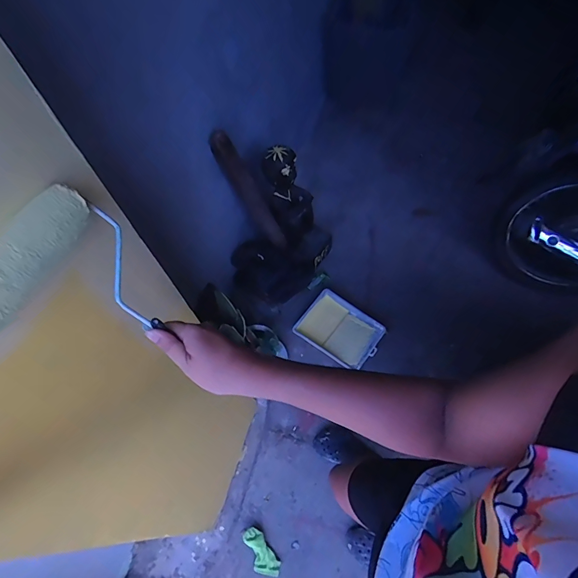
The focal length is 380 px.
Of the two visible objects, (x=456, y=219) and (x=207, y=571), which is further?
(x=456, y=219)

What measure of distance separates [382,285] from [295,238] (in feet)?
1.92

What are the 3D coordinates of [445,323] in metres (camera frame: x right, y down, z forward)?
(0.763, 0.166, 1.855)

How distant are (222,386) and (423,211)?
1.60 meters

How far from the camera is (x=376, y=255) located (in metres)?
1.92

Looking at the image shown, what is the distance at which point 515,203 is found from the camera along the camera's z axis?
152.4 centimetres

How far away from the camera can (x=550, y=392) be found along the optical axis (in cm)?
29.8

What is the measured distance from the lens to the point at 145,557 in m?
1.33

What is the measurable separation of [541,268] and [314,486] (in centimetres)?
123.3

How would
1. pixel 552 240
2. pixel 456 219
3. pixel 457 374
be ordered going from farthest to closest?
pixel 456 219 > pixel 457 374 > pixel 552 240

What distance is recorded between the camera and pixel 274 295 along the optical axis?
62.23 inches

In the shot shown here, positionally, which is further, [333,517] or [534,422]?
[333,517]

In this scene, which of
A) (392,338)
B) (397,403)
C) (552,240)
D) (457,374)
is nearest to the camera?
(397,403)

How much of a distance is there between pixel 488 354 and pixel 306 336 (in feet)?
2.82

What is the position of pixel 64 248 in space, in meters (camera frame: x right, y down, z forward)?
(-0.239, -0.043, 0.405)

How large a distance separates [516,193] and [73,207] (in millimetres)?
1593

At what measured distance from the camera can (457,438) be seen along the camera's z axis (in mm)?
408

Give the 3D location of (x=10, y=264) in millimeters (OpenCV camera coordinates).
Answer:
(-259, -23, 354)

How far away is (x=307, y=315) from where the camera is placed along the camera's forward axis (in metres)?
1.60

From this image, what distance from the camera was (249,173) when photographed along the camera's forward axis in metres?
1.38

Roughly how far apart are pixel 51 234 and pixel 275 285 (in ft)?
3.99

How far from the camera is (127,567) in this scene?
1.34 meters
